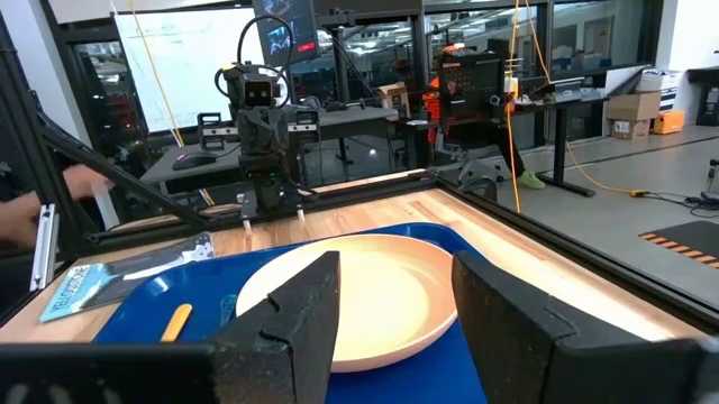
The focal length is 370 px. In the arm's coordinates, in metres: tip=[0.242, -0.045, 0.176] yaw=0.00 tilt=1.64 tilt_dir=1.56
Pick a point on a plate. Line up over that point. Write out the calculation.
Plate: at (398, 310)
Going straight down, the gripper lands: below the image
Error right in the image ≈ 0.004 m
Error up in the image ≈ 0.253 m
Image right, in the arm's axes = (cos(yaw), sin(yaw)) = (cos(0.00), sin(0.00)) = (1.000, 0.000)
Image up, in the arm's axes = (-sin(yaw), cos(yaw)) = (0.000, 1.000)
Move = error right × image right + error up × image up = 0.004 × (1.000, 0.000) + 0.253 × (0.000, 1.000) = (0.004, 0.253) m
Target = tip + move = (0.242, -0.045) + (0.004, 0.253) = (0.246, 0.208) m
Distance to move = √(0.004² + 0.253²) = 0.253 m
Already lined up (within 0.02 m)? 0.253 ≥ 0.02, so no
